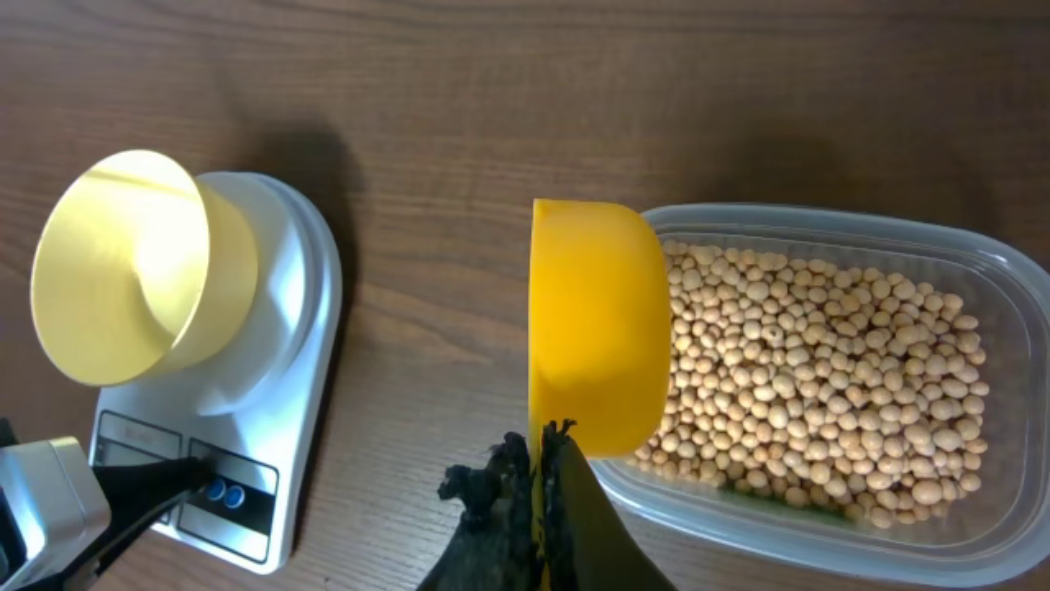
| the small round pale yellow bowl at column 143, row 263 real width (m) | 0.116 |
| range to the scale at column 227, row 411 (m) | 0.299 |
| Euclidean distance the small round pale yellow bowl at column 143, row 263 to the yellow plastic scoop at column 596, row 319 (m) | 0.309 |
